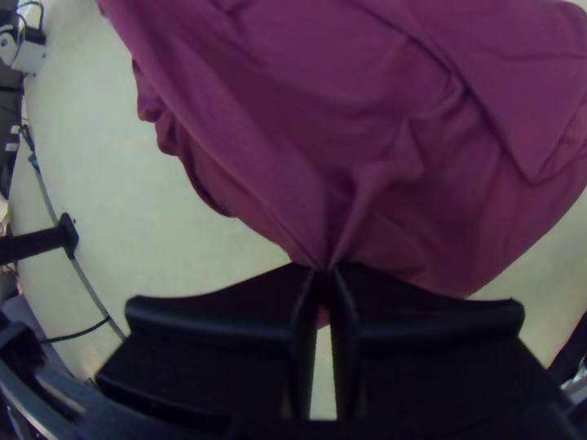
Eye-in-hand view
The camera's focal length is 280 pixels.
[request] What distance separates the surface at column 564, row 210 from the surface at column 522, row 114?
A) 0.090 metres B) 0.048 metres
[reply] A) 0.090 metres
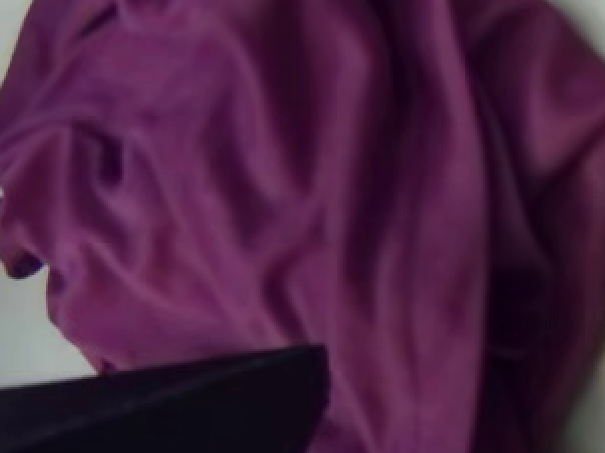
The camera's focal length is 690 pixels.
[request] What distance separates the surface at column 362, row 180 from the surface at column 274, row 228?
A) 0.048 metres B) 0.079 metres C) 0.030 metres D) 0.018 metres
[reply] C) 0.030 metres
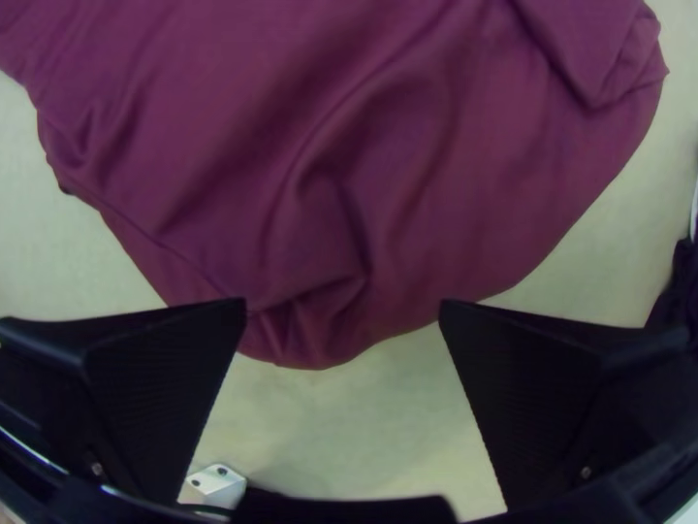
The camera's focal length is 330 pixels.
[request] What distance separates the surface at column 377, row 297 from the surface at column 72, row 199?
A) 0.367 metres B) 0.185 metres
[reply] B) 0.185 metres
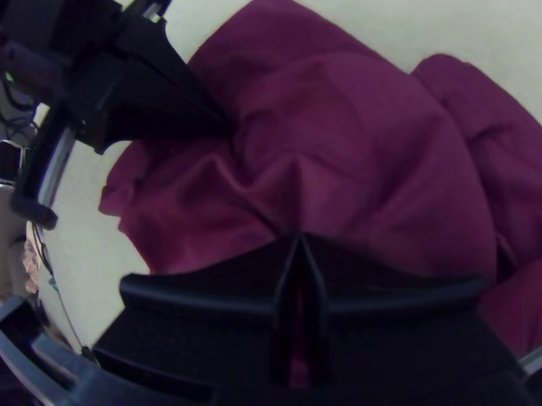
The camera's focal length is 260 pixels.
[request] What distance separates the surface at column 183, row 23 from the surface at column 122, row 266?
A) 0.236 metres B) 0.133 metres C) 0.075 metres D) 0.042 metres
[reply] A) 0.236 metres
